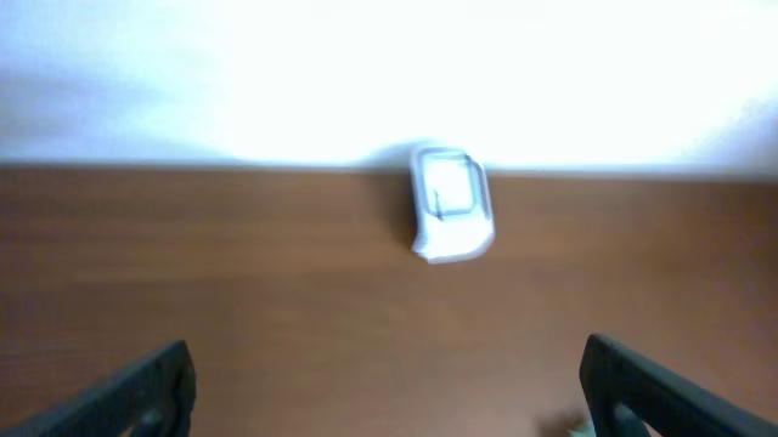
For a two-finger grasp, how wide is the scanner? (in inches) 4.0 inches
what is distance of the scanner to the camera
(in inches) 19.7 inches
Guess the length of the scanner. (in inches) 6.0 inches
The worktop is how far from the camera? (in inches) 18.6 inches
